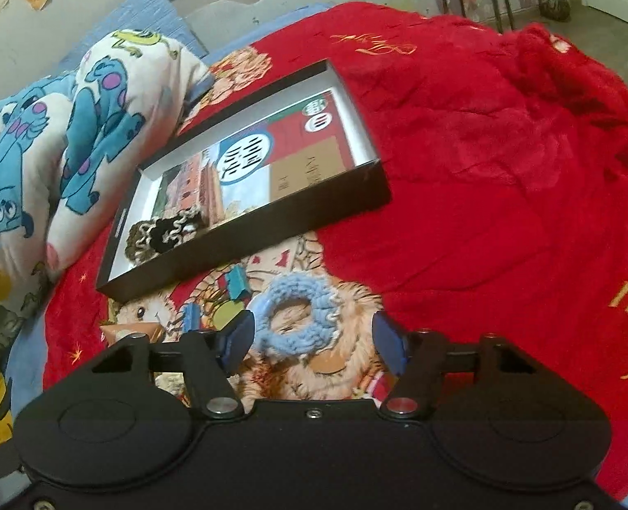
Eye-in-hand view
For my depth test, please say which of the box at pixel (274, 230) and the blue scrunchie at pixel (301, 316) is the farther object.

the box

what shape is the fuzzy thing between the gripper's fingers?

a round ring

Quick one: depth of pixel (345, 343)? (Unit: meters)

approximately 0.18 meters

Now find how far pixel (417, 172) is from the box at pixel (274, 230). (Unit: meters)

approximately 0.12 meters

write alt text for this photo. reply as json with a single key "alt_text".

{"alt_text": "a robot gripper over a red patterned blanket with a blue scrunchie, a few small items and an open box on it"}

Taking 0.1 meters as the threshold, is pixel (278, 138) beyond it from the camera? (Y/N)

Y

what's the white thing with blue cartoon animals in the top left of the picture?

it looks like a pillow or some bedding with a cartoon animal print.

